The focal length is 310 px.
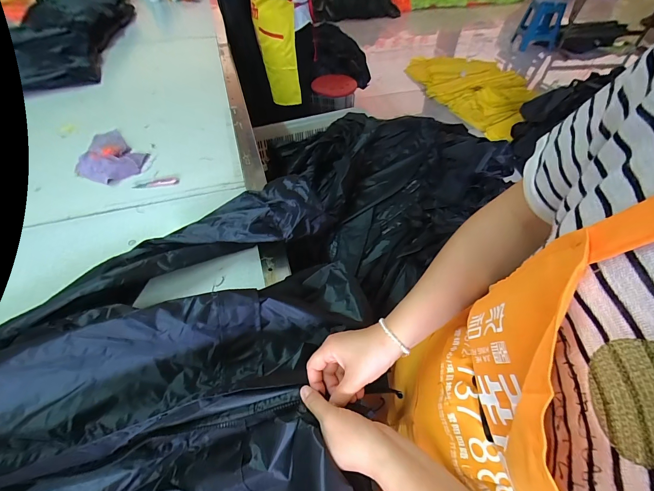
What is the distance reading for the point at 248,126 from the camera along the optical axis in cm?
89.4

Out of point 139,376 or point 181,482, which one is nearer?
point 181,482

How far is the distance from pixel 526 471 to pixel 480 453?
13.9 cm

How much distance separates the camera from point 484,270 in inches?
13.11

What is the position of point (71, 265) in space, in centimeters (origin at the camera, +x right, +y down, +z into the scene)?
(-47.8, 3.8, 57.1)

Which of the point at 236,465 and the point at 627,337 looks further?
the point at 236,465

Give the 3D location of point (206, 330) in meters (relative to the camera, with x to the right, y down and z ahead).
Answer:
(-0.166, 0.117, 0.420)

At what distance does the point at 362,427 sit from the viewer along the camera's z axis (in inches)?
12.20

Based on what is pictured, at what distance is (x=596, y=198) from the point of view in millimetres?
189

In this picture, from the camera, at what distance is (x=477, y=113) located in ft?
8.055

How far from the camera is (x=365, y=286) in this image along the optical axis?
0.834 meters

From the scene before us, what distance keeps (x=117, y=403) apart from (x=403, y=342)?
384 mm

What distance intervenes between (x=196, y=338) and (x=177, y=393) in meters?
0.084

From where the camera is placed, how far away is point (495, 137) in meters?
2.286

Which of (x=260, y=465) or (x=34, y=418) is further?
(x=34, y=418)

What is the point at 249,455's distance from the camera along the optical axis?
1.151 feet

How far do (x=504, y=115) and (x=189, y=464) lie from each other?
113.37 inches

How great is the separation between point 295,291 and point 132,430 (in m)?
0.273

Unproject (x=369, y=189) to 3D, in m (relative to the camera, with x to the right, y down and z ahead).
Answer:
(0.134, -0.180, 0.976)

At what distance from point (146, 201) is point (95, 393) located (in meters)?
0.419

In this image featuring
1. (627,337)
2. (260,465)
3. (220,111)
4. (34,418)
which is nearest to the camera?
(627,337)

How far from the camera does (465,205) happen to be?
3.092 ft

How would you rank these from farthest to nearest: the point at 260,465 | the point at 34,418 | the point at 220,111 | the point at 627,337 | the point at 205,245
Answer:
1. the point at 220,111
2. the point at 205,245
3. the point at 34,418
4. the point at 260,465
5. the point at 627,337
